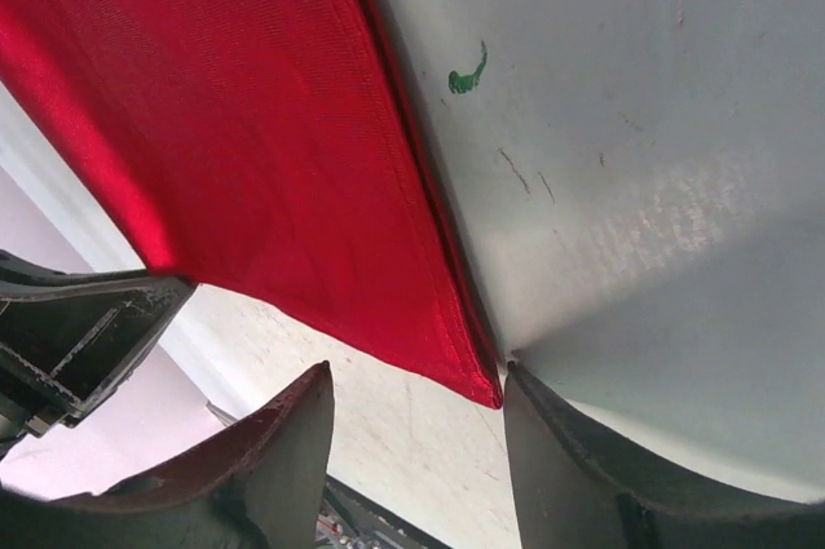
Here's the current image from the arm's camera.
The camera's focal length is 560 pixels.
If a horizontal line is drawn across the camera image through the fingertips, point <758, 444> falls below it.
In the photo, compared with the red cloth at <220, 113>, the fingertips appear lower.
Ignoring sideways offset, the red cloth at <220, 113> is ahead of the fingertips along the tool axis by 6 cm.
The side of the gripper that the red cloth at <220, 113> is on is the left.
